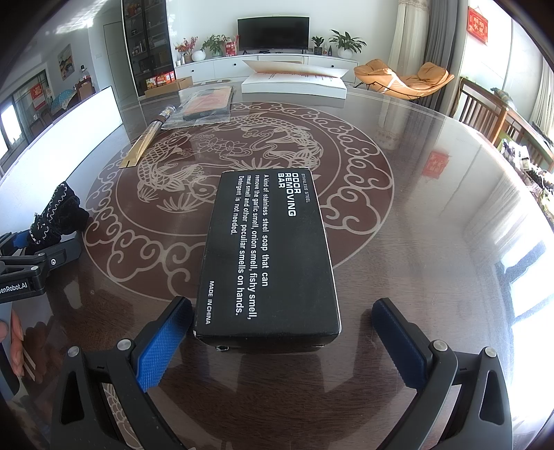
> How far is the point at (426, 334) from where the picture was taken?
0.100 m
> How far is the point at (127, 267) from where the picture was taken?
0.128 m
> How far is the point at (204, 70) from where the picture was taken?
2.086 m
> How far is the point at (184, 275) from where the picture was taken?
0.126 m
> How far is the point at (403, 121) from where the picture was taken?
0.295 m
